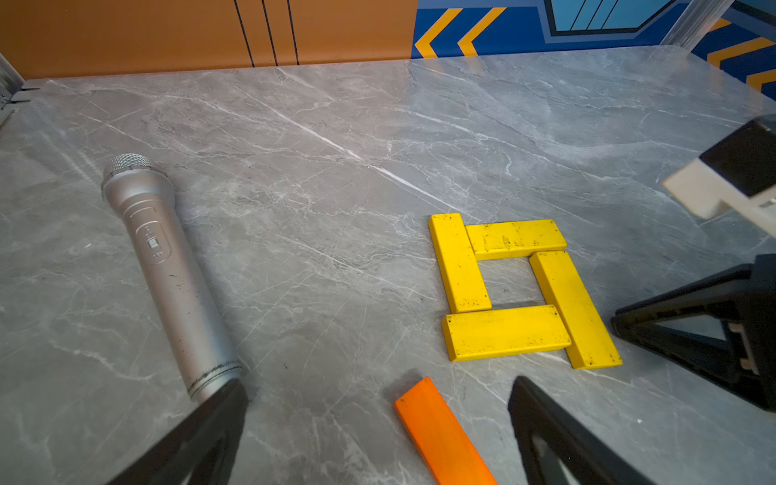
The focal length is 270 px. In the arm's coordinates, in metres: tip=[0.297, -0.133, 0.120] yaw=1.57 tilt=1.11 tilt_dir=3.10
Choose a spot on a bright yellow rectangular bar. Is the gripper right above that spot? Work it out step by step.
Bright yellow rectangular bar: pixel (505, 239)
Where the gripper would land: (367, 420)
Offset right in the image ~ 0.123 m
Offset up in the image ~ 0.130 m
Image right, in the arm's axes = (cos(yaw), sin(yaw)) = (cos(1.57), sin(1.57)) = (0.001, 1.000)
Image up, in the arm's axes = (-sin(yaw), cos(yaw)) = (-1.000, 0.001)
Move = offset right * image right + offset up * image up = 0.123 * (0.001, 1.000) + 0.130 * (-1.000, 0.001) = (-0.130, 0.123) m
Target = tip + move = (0.297, -0.133) + (-0.130, 0.123) = (0.167, -0.010) m
Length of the move = sqrt((-0.130)**2 + 0.123**2) = 0.179 m
Lined up (within 0.02 m)? 0.179 >= 0.02, so no
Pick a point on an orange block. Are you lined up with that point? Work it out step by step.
Orange block: pixel (443, 443)
Where the gripper would land: (367, 420)
Offset right in the image ~ 0.047 m
Offset up in the image ~ -0.012 m
Image right, in the arm's axes = (cos(yaw), sin(yaw)) = (cos(1.57), sin(1.57)) = (0.001, 1.000)
Image up, in the arm's axes = (-sin(yaw), cos(yaw)) = (-1.000, 0.001)
Move = offset right * image right + offset up * image up = 0.047 * (0.001, 1.000) + (-0.012) * (-1.000, 0.001) = (0.012, 0.047) m
Target = tip + move = (0.297, -0.133) + (0.012, 0.047) = (0.309, -0.086) m
Length of the move = sqrt(0.012**2 + 0.047**2) = 0.049 m
Lined up (within 0.02 m)? 0.049 >= 0.02, so no
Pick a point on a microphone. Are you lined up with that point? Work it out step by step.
Microphone: pixel (138, 190)
Where the gripper would land: (367, 420)
Offset right in the image ~ -0.193 m
Offset up in the image ~ 0.147 m
Image right, in the arm's axes = (cos(yaw), sin(yaw)) = (cos(1.57), sin(1.57)) = (0.001, 1.000)
Image up, in the arm's axes = (-sin(yaw), cos(yaw)) = (-1.000, 0.001)
Move = offset right * image right + offset up * image up = -0.193 * (0.001, 1.000) + 0.147 * (-1.000, 0.001) = (-0.147, -0.193) m
Target = tip + move = (0.297, -0.133) + (-0.147, -0.193) = (0.150, -0.326) m
Length of the move = sqrt((-0.147)**2 + (-0.193)**2) = 0.243 m
Lined up (within 0.02 m)? 0.243 >= 0.02, so no
